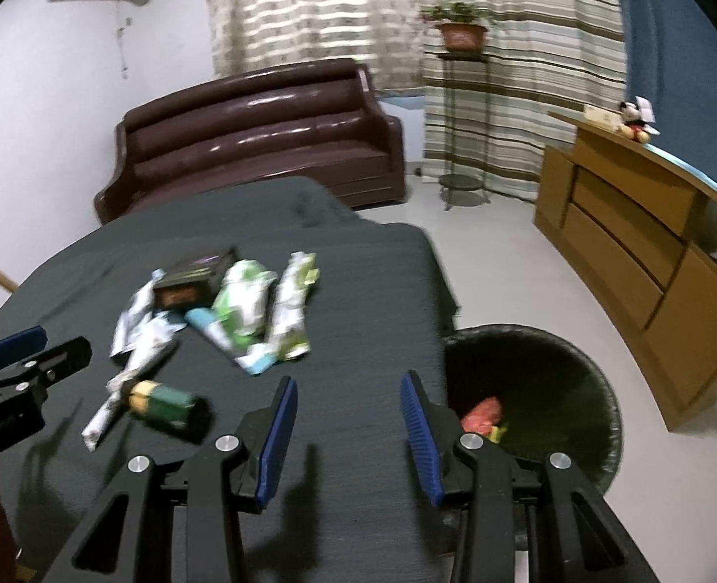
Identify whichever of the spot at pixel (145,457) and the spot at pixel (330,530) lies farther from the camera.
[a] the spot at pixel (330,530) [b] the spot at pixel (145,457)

[a] the spot at pixel (330,530)

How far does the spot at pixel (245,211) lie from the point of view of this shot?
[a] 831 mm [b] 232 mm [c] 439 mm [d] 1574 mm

[c] 439 mm

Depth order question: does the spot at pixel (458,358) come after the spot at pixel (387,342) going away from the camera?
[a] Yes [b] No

[a] Yes

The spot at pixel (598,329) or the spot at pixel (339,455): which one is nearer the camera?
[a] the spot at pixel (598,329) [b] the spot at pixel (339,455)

[b] the spot at pixel (339,455)

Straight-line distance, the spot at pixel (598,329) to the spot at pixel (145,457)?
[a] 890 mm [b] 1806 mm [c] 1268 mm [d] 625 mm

[c] 1268 mm

